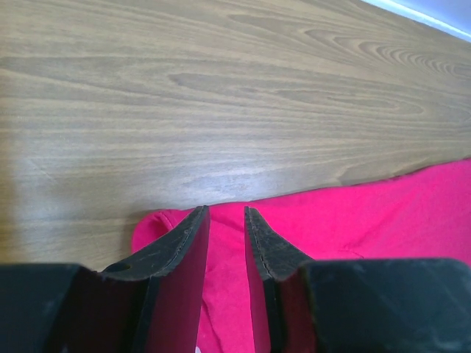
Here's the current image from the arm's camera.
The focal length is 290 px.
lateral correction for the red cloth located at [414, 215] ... right
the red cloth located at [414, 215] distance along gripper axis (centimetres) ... 13.2
